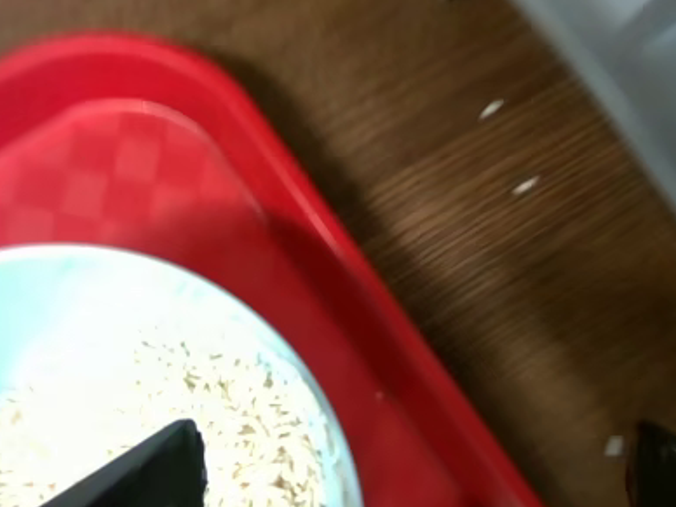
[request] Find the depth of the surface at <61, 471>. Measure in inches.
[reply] The surface at <61, 471> sits about 6 inches away.
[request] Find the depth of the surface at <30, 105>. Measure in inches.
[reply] The surface at <30, 105> sits about 7 inches away.
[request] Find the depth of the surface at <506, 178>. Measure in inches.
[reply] The surface at <506, 178> sits about 6 inches away.
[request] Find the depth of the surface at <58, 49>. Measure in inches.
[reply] The surface at <58, 49> sits about 6 inches away.
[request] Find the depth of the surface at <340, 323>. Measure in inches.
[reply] The surface at <340, 323> sits about 6 inches away.
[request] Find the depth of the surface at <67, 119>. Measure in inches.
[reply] The surface at <67, 119> sits about 7 inches away.
